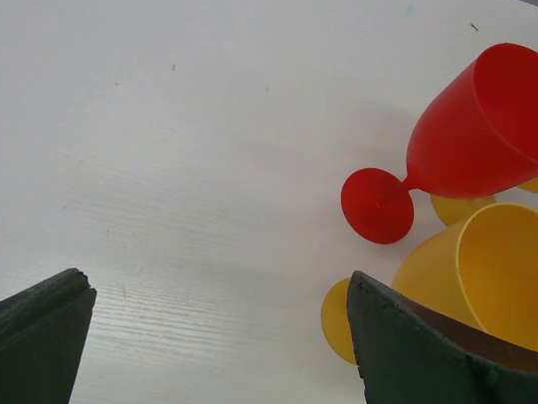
Compute the lateral displacement of the red plastic goblet at <527, 100> from the center of the fingertips. Answer in inches. -> right 7.8
Along the approach axis, how far is the red plastic goblet at <527, 100> ahead of the jaws (inches)? Just the number. -> 6.5
